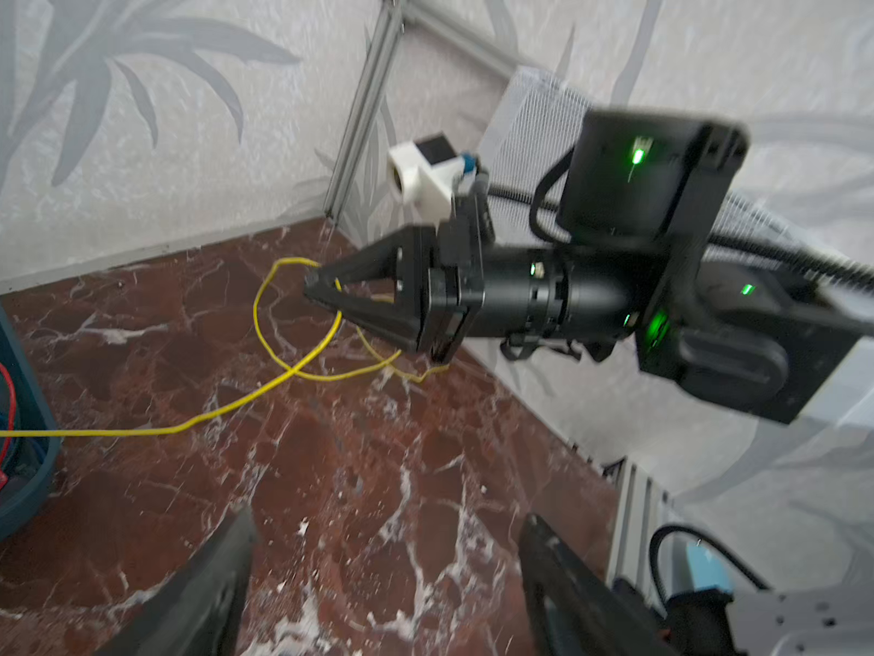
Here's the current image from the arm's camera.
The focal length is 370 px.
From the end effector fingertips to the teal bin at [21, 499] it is 11.9 in.
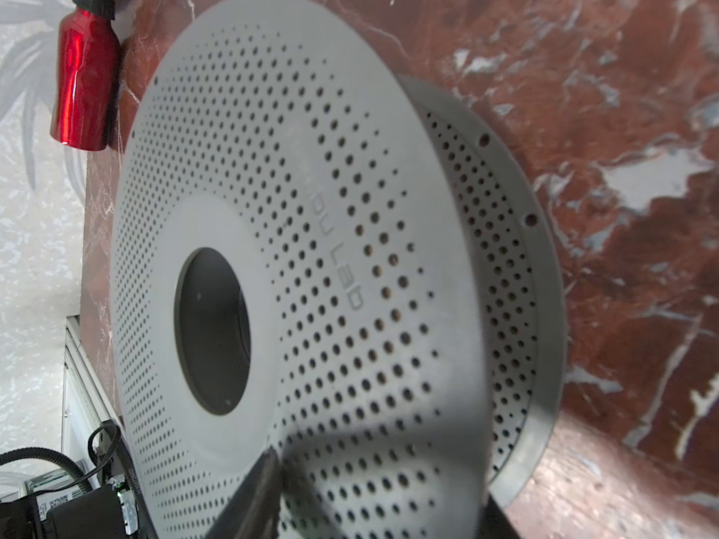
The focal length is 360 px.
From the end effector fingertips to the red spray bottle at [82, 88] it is 16.3 in.
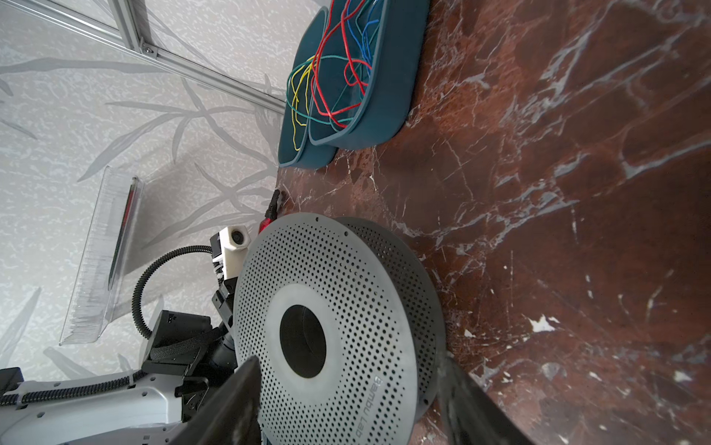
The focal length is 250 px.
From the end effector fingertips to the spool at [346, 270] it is 3.0 in.
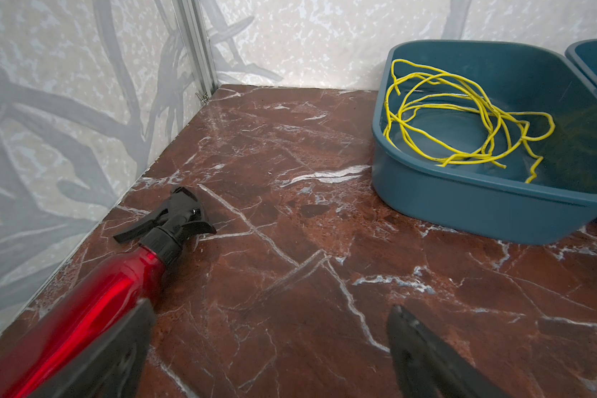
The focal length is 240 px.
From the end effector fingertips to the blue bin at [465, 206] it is 6.5 in.
